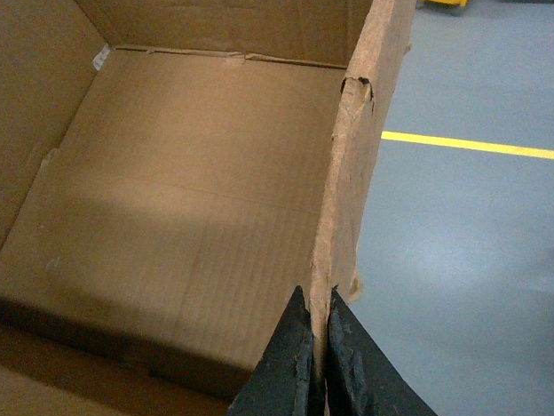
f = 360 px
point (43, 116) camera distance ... 13.1 in.
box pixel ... (185, 190)
